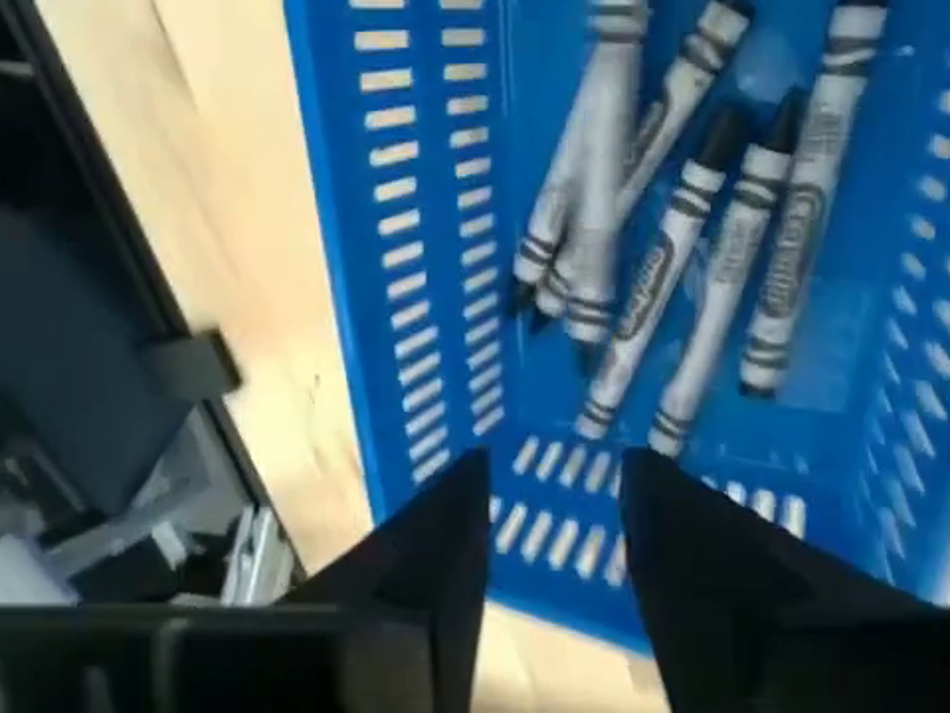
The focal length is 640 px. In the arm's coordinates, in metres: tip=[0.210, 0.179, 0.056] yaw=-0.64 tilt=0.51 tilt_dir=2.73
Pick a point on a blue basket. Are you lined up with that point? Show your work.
Blue basket: pixel (406, 298)
Going straight down, the gripper lands at: (663, 336)
Error right in the picture ≈ -0.049 m
Error up in the picture ≈ 0.014 m
Picture right, in the arm's axes = (cos(yaw), sin(yaw)) = (cos(-0.64), sin(-0.64)) = (0.802, -0.597)
Picture up, in the arm's axes = (-sin(yaw), cos(yaw)) = (0.597, 0.802)
Move = error right · picture right + error up · picture up = -0.049 · (0.802, -0.597) + 0.014 · (0.597, 0.802) = (-0.031, 0.040) m
Goal = tip + move = (0.210, 0.179) + (-0.031, 0.040) = (0.179, 0.219) m
Length of the move = √((-0.031)² + 0.040²) = 0.051 m
Lined up (within 0.02 m)? 0.051 ≥ 0.02, so no
